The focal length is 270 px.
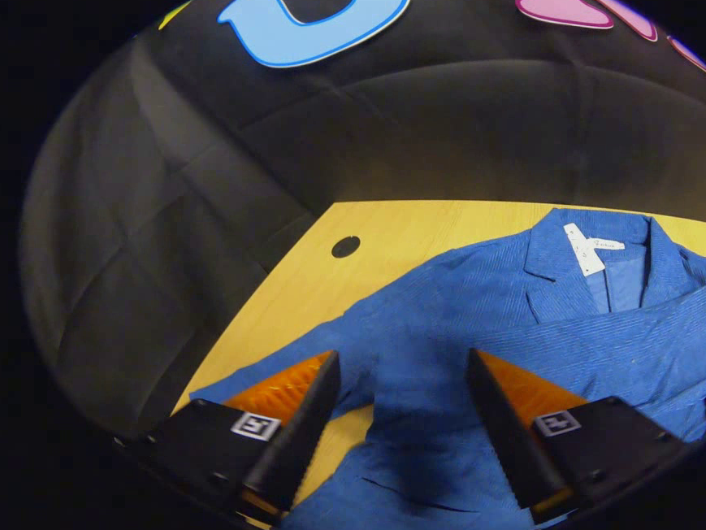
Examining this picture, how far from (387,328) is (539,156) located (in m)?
0.330

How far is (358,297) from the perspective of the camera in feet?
1.122

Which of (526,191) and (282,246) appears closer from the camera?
(526,191)

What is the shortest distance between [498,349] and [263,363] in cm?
27.9

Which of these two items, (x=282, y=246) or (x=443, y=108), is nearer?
(x=443, y=108)

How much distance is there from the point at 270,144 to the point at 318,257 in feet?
0.960

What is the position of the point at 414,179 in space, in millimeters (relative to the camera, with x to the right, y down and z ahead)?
(103, -170, 419)

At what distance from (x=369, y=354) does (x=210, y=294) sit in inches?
35.17

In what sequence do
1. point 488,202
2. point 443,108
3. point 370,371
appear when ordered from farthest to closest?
point 488,202, point 443,108, point 370,371

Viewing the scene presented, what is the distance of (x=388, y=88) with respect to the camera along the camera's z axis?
27.9cm

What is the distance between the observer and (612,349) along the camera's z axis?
135 mm

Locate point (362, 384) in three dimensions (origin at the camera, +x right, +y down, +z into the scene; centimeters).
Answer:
(0.5, 13.7, 23.8)

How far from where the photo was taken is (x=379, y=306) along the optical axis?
30.5cm

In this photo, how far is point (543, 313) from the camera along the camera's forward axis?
205mm

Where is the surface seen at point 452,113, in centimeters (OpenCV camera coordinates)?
(12.2, -23.2, 27.4)

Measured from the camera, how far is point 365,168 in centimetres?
44.9

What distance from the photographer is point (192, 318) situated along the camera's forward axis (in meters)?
0.871

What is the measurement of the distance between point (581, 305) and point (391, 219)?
34.2 centimetres

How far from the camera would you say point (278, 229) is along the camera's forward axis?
2.224 feet

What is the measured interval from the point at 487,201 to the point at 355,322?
308mm

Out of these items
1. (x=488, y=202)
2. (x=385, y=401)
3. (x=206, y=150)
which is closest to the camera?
(x=385, y=401)

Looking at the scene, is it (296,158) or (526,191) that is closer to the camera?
(526,191)

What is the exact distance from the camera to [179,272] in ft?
2.804
